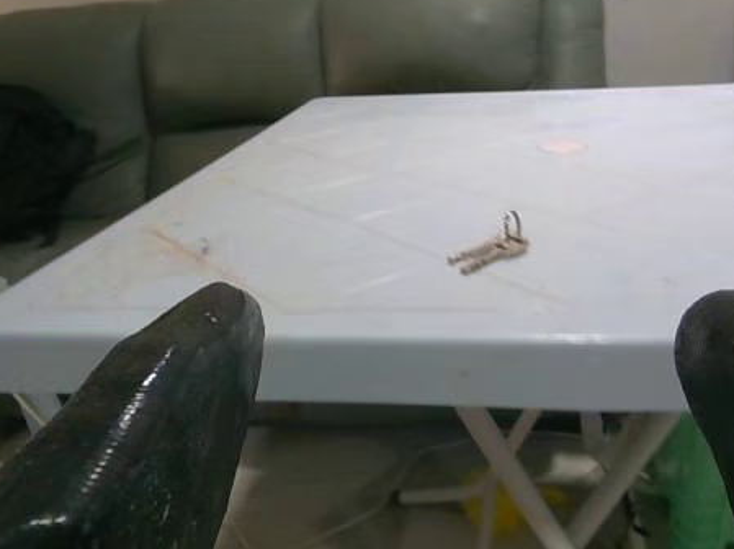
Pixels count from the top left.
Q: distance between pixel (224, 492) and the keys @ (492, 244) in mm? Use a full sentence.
The distance separating pixel (224, 492) and the keys @ (492, 244) is roughly 365 mm.

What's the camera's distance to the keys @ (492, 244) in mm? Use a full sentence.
The depth of the keys @ (492, 244) is 431 mm.

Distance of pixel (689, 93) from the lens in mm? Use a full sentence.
Pixel (689, 93) is at a depth of 838 mm.

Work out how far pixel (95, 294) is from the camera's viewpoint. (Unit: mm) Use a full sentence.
The distance from the camera to pixel (95, 294) comes out to 433 mm.

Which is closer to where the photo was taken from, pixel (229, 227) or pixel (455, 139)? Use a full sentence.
Between pixel (229, 227) and pixel (455, 139), the one more in the foreground is pixel (229, 227).

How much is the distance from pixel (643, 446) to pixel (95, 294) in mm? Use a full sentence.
The distance of pixel (643, 446) from pixel (95, 294) is about 471 mm.

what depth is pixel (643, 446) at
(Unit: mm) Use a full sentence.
The distance from the camera to pixel (643, 446) comes out to 587 mm.

